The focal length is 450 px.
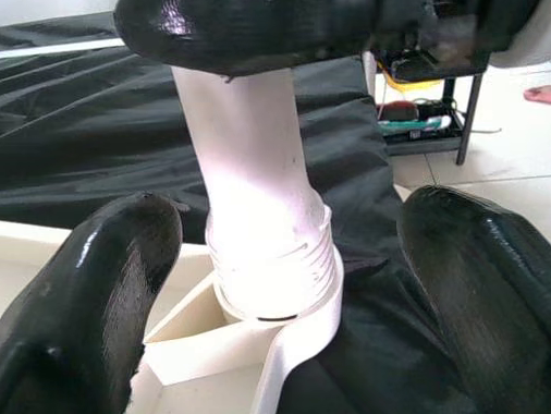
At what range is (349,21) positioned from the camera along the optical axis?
79 millimetres

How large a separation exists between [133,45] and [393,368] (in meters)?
0.17

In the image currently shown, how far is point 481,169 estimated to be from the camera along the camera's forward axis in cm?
99.5

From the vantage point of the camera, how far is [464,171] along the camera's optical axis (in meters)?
1.00

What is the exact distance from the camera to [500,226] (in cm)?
7.2

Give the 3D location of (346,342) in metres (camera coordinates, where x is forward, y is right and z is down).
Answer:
(0.203, 0.032, 0.061)

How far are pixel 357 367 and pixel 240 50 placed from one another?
0.516 feet

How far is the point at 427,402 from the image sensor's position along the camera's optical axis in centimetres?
18.1

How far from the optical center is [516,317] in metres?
0.07

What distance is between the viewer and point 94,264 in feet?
0.21

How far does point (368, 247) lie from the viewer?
23.4cm

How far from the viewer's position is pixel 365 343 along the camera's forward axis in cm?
20.1

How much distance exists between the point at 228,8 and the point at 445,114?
39.90 inches

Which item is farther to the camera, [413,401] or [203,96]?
[413,401]

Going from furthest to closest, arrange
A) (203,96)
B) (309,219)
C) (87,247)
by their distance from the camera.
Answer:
(309,219) > (203,96) > (87,247)

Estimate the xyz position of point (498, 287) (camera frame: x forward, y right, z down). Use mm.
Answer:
(68, 33, 12)

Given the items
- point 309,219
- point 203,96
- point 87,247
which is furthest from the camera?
point 309,219

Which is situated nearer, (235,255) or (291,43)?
(291,43)

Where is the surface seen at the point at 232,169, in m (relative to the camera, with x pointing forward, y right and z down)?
(0.140, -0.014, -0.012)

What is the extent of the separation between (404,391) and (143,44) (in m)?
0.17

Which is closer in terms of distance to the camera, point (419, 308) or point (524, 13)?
point (524, 13)

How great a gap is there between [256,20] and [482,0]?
4.4 cm

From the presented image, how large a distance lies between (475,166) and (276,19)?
3.379 ft
